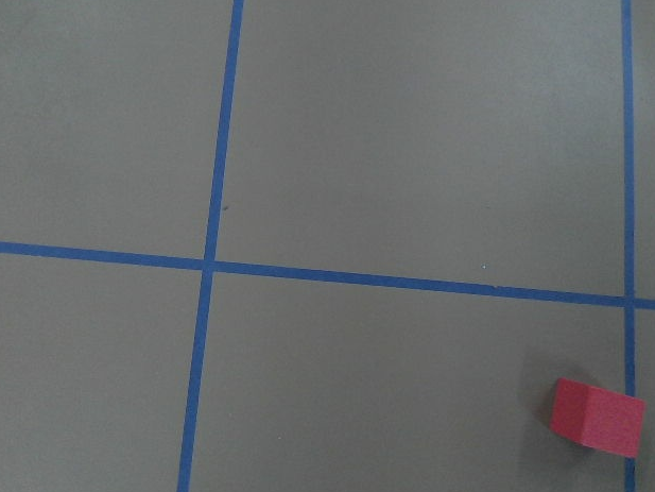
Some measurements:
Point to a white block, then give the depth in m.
Can't see any white block
distance camera the point at (346, 233)
Answer in m.
Approximately 0.464 m
Estimate how far from the lens the point at (598, 92) is. Answer in m.
Approximately 0.500 m
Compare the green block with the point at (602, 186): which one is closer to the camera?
Not in this picture
Can you see the block? True or false?
True
